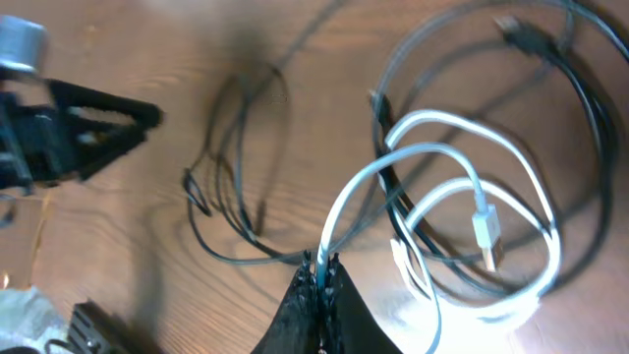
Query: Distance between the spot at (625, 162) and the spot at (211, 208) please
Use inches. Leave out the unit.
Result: 14.4
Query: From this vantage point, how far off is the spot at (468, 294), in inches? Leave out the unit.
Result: 8.3
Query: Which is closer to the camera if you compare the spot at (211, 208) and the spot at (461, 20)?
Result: spot at (461, 20)
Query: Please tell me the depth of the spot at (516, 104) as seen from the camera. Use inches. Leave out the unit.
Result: 8.3
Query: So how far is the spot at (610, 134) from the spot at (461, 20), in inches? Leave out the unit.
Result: 5.0
